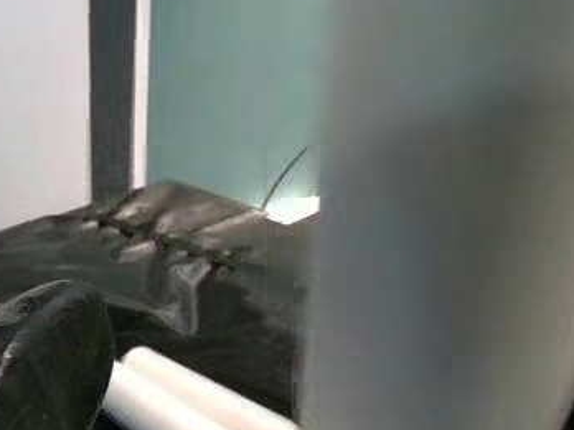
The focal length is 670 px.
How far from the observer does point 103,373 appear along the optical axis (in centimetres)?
9.3

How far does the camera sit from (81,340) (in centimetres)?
8.6

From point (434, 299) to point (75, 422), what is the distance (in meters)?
0.05

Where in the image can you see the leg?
(490, 241)

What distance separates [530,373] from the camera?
6.9 cm

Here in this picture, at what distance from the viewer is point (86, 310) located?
0.09 m

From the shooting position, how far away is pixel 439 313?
0.210 feet

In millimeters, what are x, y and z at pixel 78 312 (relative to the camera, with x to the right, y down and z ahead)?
(-28, 13, 87)

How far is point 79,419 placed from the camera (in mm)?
82

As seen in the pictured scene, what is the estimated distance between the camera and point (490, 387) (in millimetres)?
68

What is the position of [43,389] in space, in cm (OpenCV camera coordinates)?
(-2.7, 1.9, 7.2)

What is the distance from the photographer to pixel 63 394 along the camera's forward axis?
7.8cm
